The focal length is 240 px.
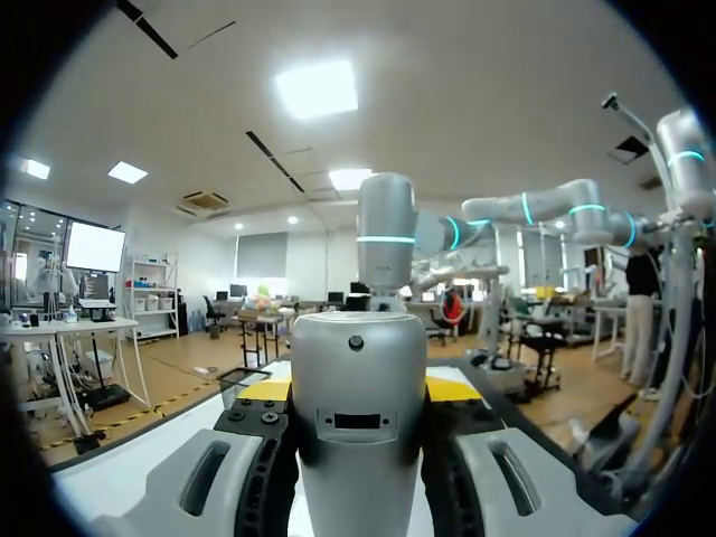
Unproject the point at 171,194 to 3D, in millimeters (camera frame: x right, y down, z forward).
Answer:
(-3292, -1425, 2888)

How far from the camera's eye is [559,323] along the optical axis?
5.660ft

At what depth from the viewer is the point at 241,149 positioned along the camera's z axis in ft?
7.296

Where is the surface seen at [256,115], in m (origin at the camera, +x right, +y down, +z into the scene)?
(-1.024, -1.547, 1.715)

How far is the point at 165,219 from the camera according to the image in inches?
141.59

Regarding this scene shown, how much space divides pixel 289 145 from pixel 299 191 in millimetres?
1358

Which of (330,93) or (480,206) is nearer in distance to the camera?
(480,206)

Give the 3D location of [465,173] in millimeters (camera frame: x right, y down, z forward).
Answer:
(1481, -1493, 2976)

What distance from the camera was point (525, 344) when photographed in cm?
213.7

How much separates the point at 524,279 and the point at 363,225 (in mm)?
5411

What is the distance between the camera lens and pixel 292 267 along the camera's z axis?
5314 mm

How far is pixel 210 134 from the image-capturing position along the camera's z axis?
1805 millimetres

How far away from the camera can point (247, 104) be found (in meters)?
1.527

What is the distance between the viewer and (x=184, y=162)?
2.149m

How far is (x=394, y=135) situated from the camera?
88.01 inches

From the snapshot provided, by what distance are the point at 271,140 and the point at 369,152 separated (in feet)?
3.861

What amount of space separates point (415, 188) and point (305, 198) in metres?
1.913

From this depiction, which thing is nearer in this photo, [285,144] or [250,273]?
[285,144]

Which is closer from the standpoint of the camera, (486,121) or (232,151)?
(486,121)

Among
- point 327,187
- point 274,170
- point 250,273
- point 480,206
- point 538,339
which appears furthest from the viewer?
point 250,273

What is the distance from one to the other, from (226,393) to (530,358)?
340.0 centimetres

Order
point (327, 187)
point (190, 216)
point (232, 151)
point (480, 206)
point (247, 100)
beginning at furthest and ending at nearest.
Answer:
1. point (190, 216)
2. point (327, 187)
3. point (232, 151)
4. point (247, 100)
5. point (480, 206)

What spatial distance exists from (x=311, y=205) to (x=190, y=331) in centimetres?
393.9
